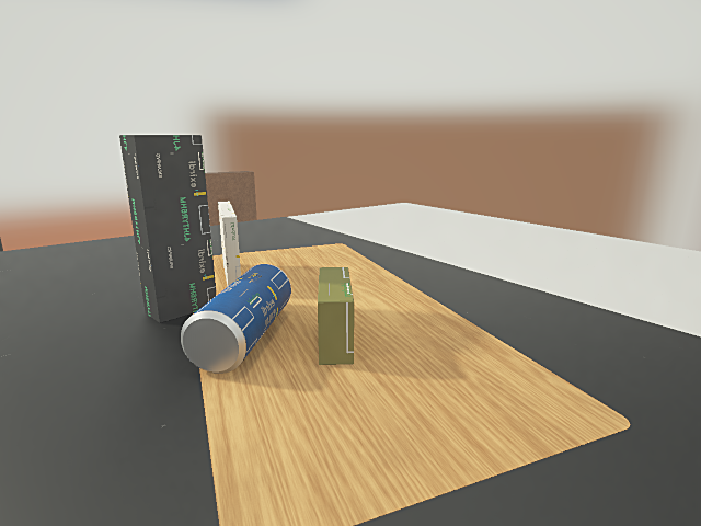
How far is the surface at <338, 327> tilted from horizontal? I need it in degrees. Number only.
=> 90
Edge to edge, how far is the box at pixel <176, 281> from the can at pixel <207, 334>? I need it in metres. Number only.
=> 0.03
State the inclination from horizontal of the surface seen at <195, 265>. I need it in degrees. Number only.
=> 90
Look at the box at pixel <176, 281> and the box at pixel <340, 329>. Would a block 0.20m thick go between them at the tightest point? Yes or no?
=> no
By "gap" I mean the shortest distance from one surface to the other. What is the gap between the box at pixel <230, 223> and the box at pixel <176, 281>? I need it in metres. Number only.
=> 0.03
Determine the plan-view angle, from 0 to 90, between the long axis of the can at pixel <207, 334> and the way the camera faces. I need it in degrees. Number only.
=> 8
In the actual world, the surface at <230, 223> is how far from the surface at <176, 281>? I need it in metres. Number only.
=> 0.09
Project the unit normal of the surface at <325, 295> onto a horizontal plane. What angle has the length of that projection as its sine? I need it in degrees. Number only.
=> 0
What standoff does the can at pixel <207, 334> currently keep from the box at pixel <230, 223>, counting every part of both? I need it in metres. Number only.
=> 0.05
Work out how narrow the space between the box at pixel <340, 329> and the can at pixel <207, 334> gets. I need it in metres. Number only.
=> 0.03
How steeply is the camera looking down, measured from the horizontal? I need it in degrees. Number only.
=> 16
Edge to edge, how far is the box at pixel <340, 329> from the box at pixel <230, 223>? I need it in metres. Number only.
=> 0.12
